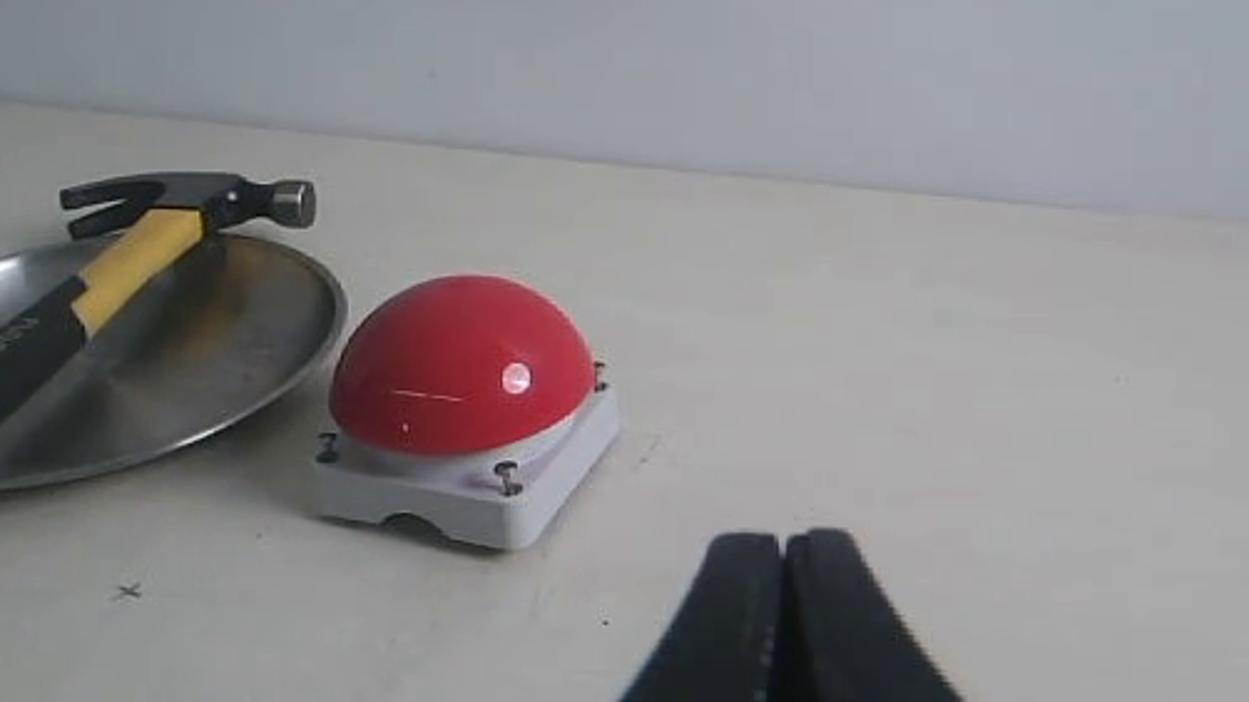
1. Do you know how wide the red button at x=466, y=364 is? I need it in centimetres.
It's about 8.9 centimetres across.
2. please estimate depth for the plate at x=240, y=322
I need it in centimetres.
I'd estimate 56.2 centimetres.
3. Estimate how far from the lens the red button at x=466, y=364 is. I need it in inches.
Looks like 16.6 inches.
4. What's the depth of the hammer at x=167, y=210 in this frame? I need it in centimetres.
It's about 56.4 centimetres away.
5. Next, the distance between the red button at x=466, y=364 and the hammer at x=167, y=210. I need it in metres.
Estimated: 0.229 metres.
